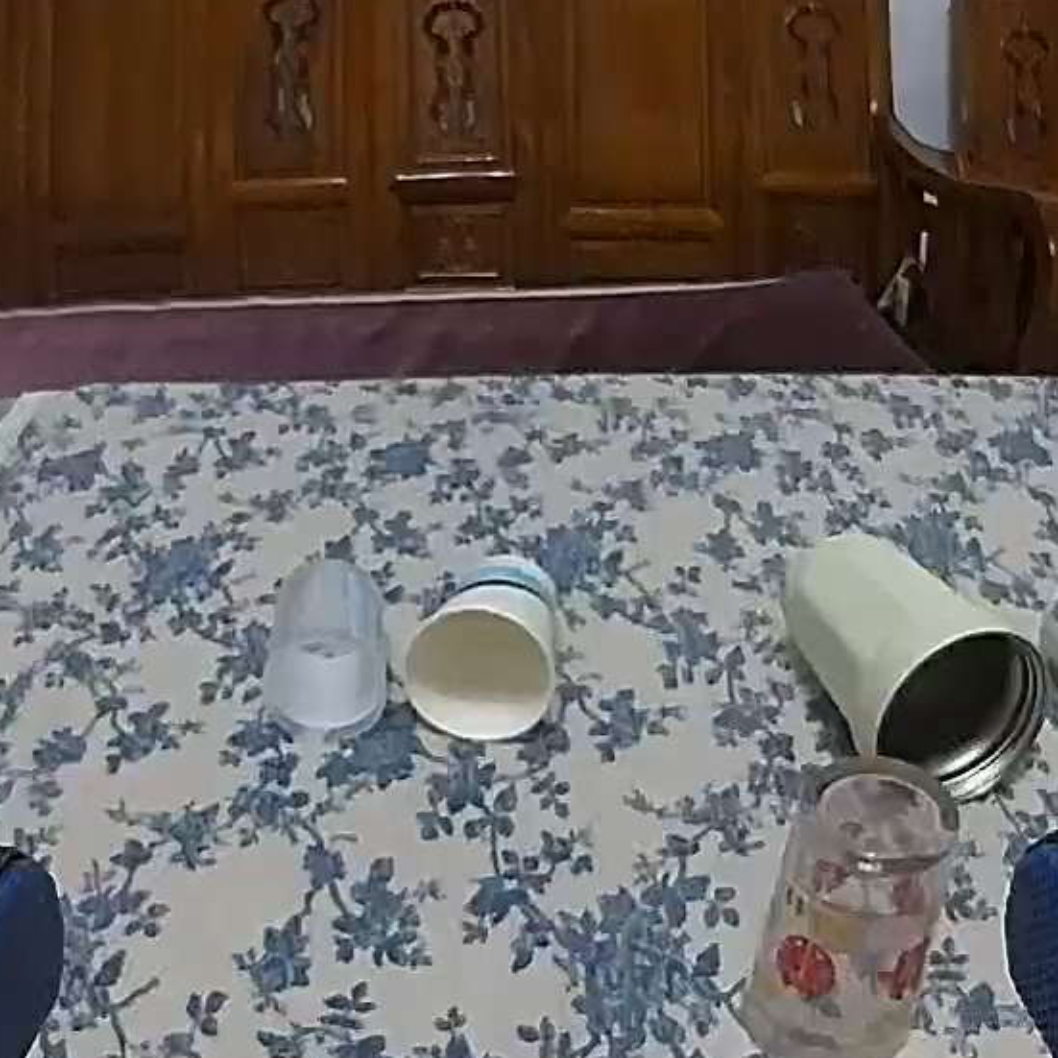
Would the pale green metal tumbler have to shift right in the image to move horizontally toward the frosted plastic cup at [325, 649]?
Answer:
no
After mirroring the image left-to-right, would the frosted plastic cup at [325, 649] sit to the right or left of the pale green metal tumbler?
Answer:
right
